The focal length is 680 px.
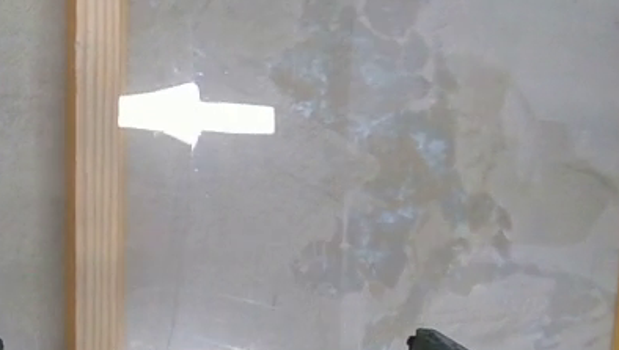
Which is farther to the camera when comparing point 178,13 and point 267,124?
point 267,124

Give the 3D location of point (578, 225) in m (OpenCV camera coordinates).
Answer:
(0.144, 0.028, 0.379)

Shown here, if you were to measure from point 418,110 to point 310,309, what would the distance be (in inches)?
4.04

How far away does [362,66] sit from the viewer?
0.30 meters

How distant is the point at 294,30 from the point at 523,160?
145mm

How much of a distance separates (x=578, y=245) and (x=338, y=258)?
15.6cm

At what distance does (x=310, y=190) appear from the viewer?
0.29 metres

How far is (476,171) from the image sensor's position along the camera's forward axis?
1.104 feet

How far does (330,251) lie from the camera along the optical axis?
0.30m

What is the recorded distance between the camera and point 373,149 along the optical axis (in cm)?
30.4

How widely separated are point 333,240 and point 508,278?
11.0 cm

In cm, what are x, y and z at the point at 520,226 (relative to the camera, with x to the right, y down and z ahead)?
(10.7, 2.7, 35.5)

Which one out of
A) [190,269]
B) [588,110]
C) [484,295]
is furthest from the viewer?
[588,110]

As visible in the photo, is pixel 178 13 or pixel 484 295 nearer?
pixel 178 13

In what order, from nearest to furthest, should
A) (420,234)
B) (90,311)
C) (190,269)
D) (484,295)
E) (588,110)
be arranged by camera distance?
(90,311)
(190,269)
(420,234)
(484,295)
(588,110)

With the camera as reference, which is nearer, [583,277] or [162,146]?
[162,146]

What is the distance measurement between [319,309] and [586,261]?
17.3cm

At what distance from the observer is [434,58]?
31.8 cm

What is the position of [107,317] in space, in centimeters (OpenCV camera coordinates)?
(-7.6, 5.4, 24.6)

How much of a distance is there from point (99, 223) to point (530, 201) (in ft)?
0.73

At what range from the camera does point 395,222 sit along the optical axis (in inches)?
12.32

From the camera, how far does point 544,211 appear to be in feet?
1.19

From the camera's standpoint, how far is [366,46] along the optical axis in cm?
29.8
